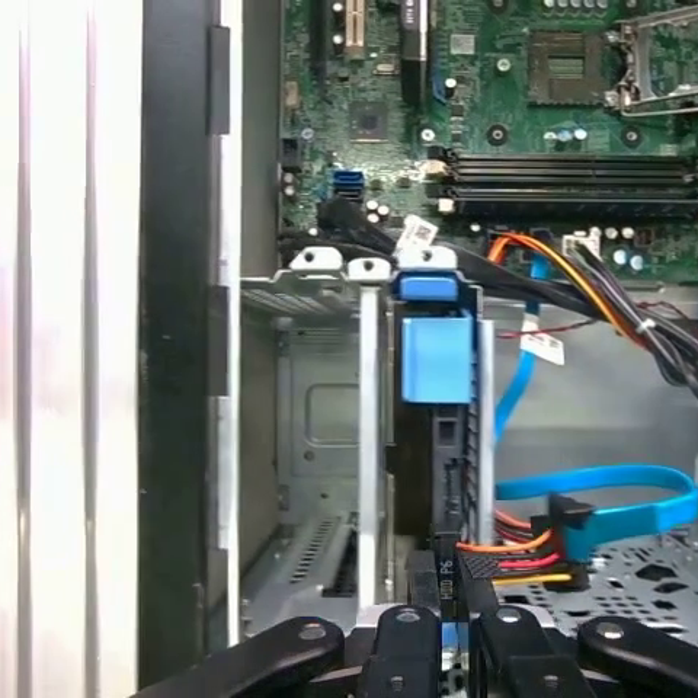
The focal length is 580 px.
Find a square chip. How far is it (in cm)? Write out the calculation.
Location: (367, 115)
Opposite edges: (368, 102), (368, 141)
Size in pixels = 141 − 102 = 39 px
Actual size ≈ 2.2 cm
Depth = focal length × actual size / size in pixels = 580 × 2.2 / 39 = 32.7 cm
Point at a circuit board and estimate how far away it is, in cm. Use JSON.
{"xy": [522, 69], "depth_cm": 31.9}
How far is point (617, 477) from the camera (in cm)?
20.9
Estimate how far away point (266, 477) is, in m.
0.295
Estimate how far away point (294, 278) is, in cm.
19.0
